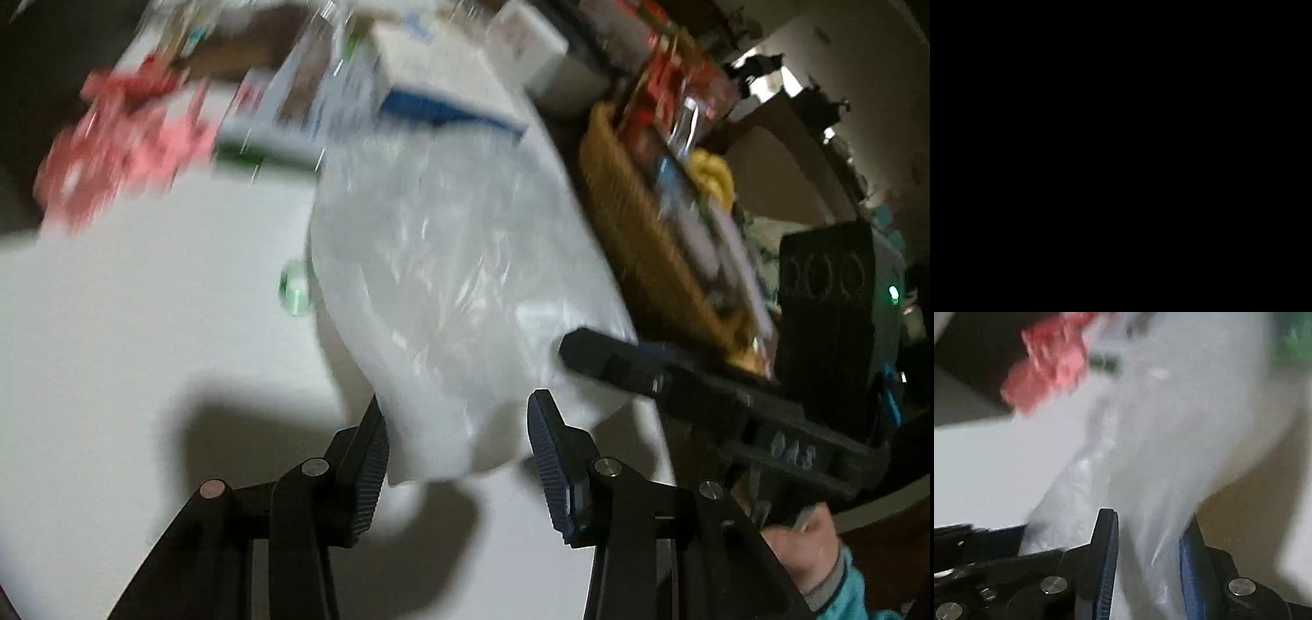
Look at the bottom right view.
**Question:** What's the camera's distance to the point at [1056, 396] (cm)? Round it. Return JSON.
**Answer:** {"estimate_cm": 34}

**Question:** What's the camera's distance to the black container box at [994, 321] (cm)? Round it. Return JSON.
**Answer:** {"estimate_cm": 34}

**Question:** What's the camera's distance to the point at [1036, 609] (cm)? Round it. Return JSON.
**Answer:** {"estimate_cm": 8}

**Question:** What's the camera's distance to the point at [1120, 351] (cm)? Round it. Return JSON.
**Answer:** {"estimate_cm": 27}

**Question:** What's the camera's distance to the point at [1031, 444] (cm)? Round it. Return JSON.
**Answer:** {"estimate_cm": 33}

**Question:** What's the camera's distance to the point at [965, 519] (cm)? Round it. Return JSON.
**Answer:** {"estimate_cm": 35}

